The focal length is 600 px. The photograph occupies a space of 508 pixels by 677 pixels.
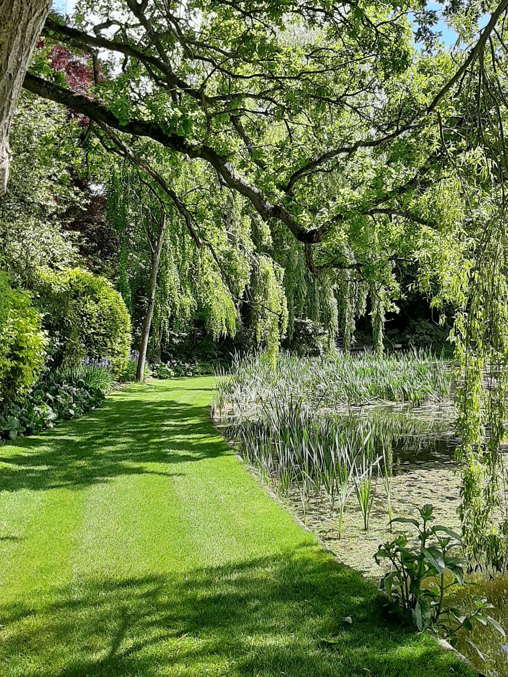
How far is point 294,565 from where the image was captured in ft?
12.3

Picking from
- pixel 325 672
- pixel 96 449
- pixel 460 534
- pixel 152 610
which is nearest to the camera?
pixel 325 672

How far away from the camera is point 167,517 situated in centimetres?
469

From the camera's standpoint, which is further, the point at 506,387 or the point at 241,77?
the point at 241,77

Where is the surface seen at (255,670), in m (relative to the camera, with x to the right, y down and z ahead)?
(0.01, 1.48, 2.60)

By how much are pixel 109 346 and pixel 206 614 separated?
8.50 m

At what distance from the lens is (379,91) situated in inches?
262

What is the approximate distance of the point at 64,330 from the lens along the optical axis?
34.1 ft

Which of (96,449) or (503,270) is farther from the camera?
(96,449)

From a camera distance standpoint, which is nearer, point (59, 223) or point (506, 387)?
point (506, 387)

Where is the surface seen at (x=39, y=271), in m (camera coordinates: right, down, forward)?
(-3.22, -1.01, 9.09)

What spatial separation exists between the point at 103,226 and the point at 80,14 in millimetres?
8983

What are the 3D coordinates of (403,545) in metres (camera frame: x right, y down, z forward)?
(0.77, 1.06, 3.01)

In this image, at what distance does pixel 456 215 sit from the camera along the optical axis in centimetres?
289

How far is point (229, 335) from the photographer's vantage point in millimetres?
13561

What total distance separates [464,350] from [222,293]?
5.11 metres

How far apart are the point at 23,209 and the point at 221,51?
4.89 metres

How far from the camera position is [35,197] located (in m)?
8.68

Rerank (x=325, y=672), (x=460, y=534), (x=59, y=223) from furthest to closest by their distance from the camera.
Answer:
(x=59, y=223) → (x=460, y=534) → (x=325, y=672)

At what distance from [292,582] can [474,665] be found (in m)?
1.09

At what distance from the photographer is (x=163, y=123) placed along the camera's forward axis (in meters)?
4.37

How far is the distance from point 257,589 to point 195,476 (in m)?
2.55

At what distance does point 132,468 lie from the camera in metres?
6.17
